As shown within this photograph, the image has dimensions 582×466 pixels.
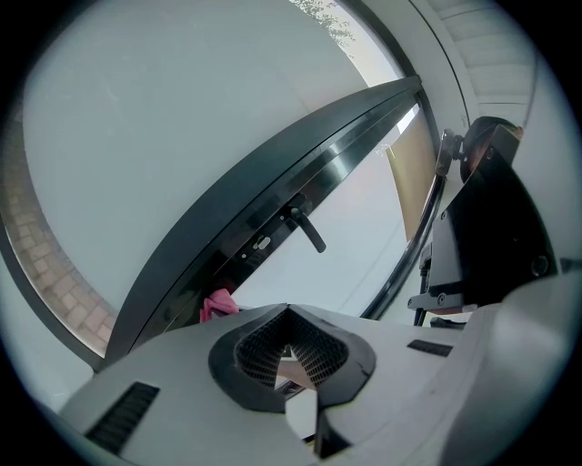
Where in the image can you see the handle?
[305, 227]

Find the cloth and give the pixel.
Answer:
(215, 306)

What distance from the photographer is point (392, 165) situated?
0.499 metres

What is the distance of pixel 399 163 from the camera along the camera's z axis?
0.524 metres

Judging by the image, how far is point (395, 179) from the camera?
0.525 metres

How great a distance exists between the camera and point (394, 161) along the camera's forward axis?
19.73 inches

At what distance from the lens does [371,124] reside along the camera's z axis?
0.341 m
